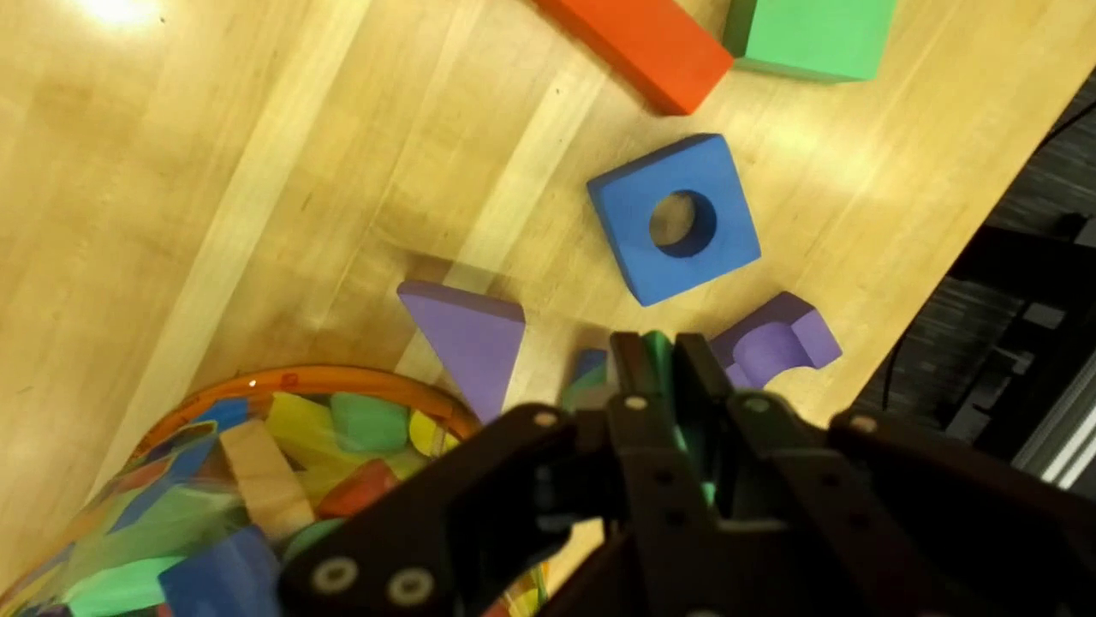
In this wrist photo, which way must the green block near (x=371, y=421) be shifted sideways to sit at the horizontal centre? Right
How far should the green block near (x=371, y=421) move left/right, up/down and forward/back, in the camera's frame, to reach where the purple triangle near (x=469, y=324) is? Use inches. Right: 2.2 inches, then up: 2.2 inches, then forward: 0.3 inches
Is the green block near (x=371, y=421) too wide for fingers limited to a 1 inch opening? Reply YES or NO. YES
